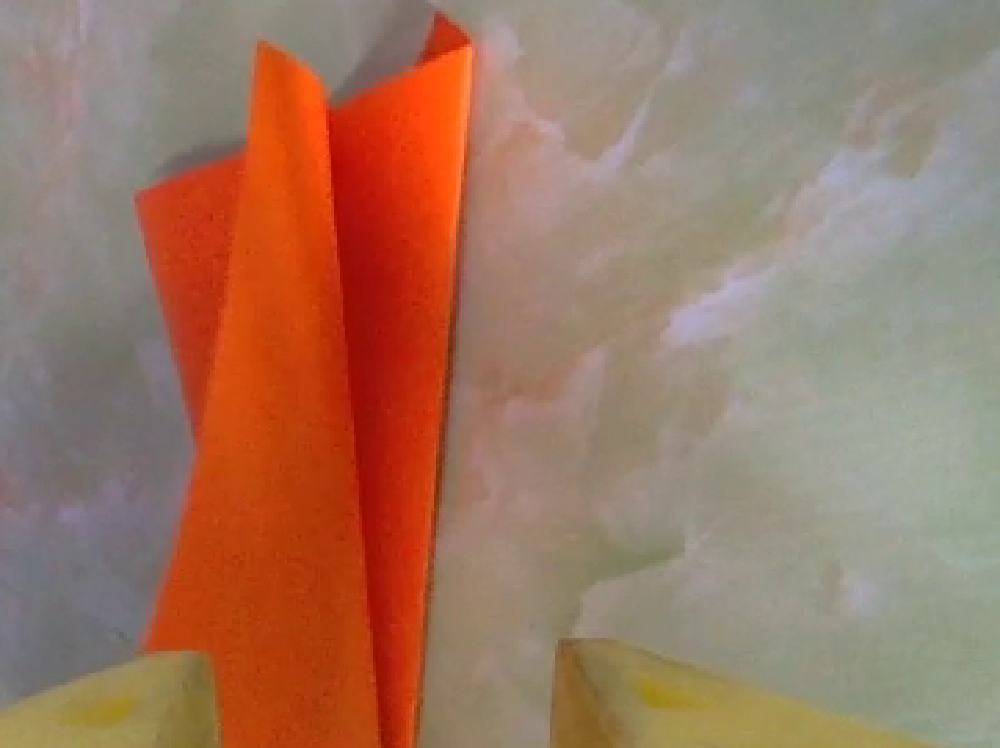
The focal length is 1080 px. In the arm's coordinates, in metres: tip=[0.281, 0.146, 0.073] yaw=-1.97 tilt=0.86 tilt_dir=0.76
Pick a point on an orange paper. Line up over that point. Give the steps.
Orange paper: pixel (296, 249)
Where the gripper would land: (740, 519)
Error right in the image ≈ -0.072 m
Error up in the image ≈ 0.031 m
Image right, in the arm's axes = (cos(yaw), sin(yaw)) = (cos(-1.97), sin(-1.97)) = (-0.389, -0.921)
Image up, in the arm's axes = (-sin(yaw), cos(yaw)) = (0.921, -0.389)
Move = error right × image right + error up × image up = -0.072 × (-0.389, -0.921) + 0.031 × (0.921, -0.389) = (0.057, 0.054) m
New position = tip + move = (0.281, 0.146) + (0.057, 0.054) = (0.338, 0.200) m
Distance to move = √(0.057² + 0.054²) = 0.079 m
Lined up before moving (within 0.02 m)? 0.079 ≥ 0.02, so no
